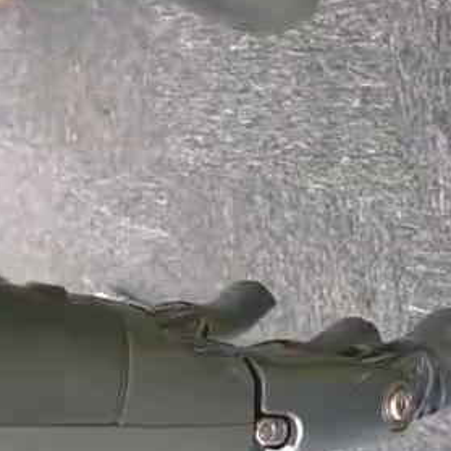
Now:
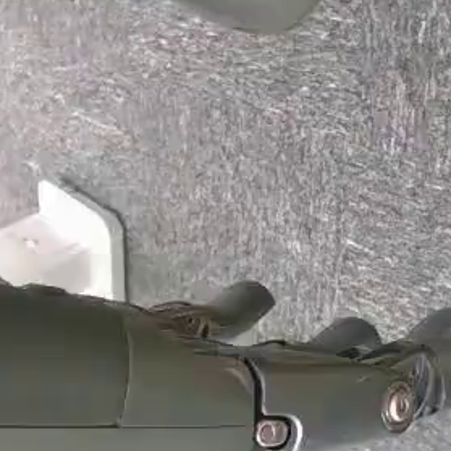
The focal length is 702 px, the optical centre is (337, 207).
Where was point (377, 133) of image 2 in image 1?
[424, 191]
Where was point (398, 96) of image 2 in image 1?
[440, 149]
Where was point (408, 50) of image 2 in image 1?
[443, 102]
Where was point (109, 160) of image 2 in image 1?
[159, 263]
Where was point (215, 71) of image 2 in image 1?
[253, 158]
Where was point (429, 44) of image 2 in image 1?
out of view
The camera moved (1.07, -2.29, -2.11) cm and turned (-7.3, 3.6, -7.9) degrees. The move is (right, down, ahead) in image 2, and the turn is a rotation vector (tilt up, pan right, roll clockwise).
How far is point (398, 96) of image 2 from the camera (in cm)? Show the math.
In image 1: (440, 149)
Lens distortion: small
Without the rotation = (440, 149) rotated by (7.3, -3.6, 7.9) degrees = (410, 71)
Parallax in y = 71 - 96 = -25 px
Pixels from centre = 71 - 207 = -136 px
Depth = (focal length * move down - pixels from centre * move ahead) / parallax = (702 * (-2.29) - (-136) * (-2.11)) / (-25) = (-1607.58 - 286.96) / (-25) = -1894.54 / (-25) = 75.8 cm
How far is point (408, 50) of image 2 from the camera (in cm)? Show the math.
In image 1: (443, 102)
Lens distortion: small
Without the rotation = (443, 102) rotated by (7.3, -3.6, 7.9) degrees = (420, 23)
Parallax in y = 23 - 50 = -27 px
Pixels from centre = 23 - 207 = -184 px
Depth = (focal length * move down - pixels from centre * move ahead) / parallax = (702 * (-2.29) - (-184) * (-2.11)) / (-27) = (-1607.58 - 388.24) / (-27) = -1995.82 / (-27) = 73.9 cm
